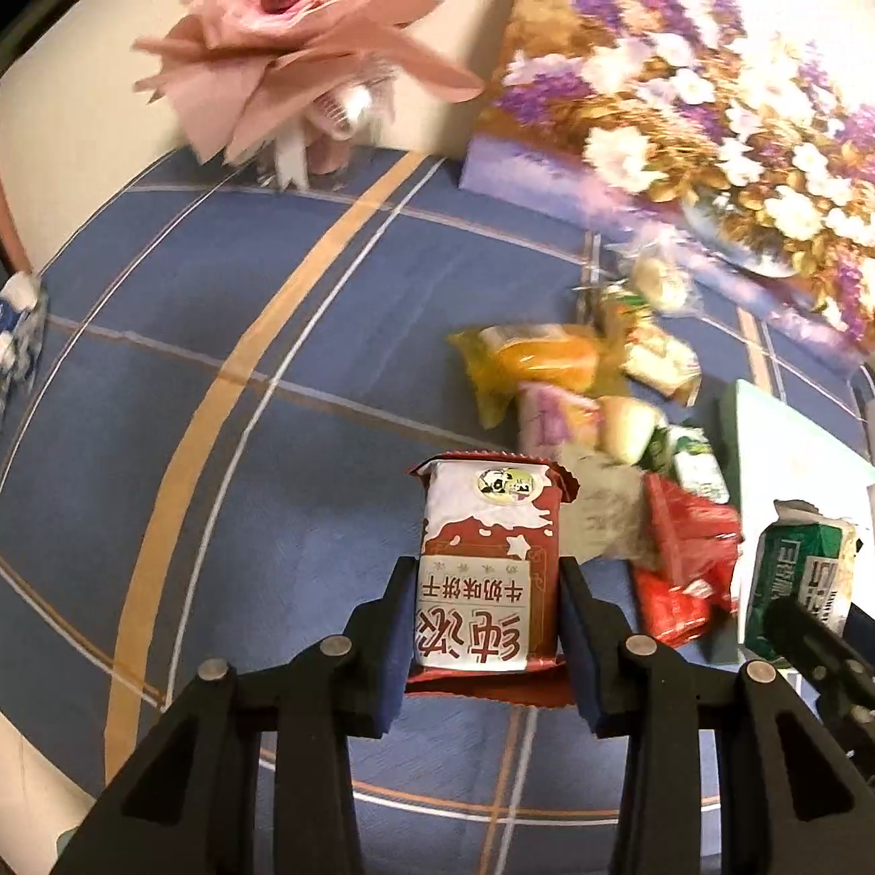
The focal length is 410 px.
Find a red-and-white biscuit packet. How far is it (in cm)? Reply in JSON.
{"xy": [490, 542], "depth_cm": 11.2}
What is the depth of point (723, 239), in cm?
35.5
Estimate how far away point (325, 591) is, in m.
0.203
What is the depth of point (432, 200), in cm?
36.5
